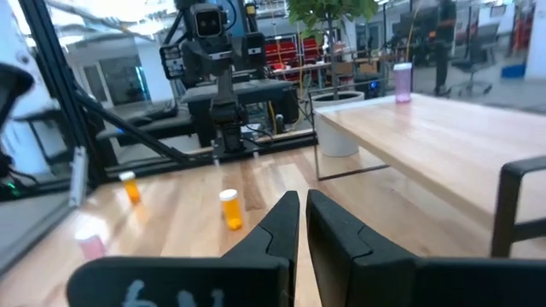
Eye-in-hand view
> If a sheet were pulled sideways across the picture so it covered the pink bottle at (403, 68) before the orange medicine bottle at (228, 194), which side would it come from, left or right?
Right.
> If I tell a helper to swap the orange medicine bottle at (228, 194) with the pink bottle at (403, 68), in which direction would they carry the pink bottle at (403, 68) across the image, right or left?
Left.
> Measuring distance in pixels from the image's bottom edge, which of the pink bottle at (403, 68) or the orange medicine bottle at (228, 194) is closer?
The orange medicine bottle.
